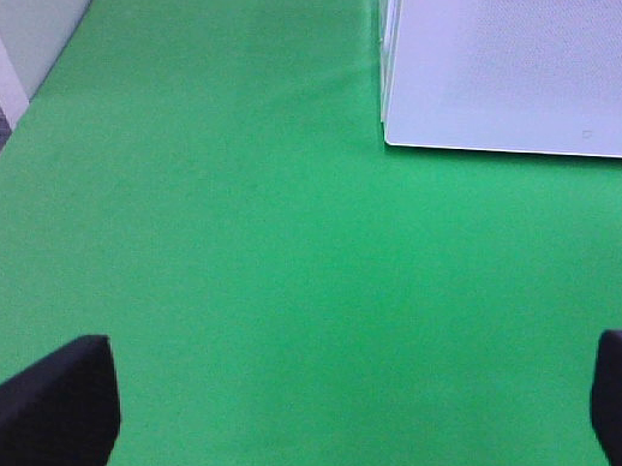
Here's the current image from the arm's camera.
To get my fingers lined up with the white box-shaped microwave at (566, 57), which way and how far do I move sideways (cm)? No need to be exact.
right 17
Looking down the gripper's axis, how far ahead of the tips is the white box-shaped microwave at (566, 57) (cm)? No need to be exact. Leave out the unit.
38
